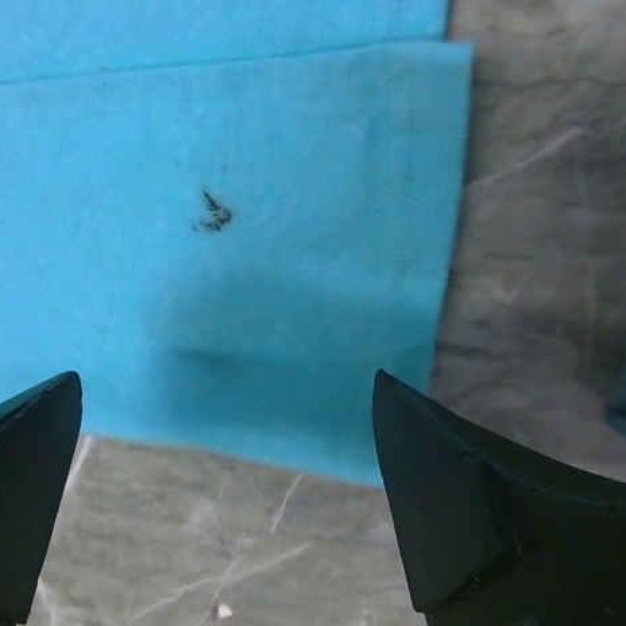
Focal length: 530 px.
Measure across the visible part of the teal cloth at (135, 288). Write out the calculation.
Physical span ≈ 12.4 cm
Endpoints: (135, 72), (135, 440)
Span in pixels = 440 - 72 = 368 px
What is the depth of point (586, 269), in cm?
14.0
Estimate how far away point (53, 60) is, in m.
0.16
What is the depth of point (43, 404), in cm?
12.2
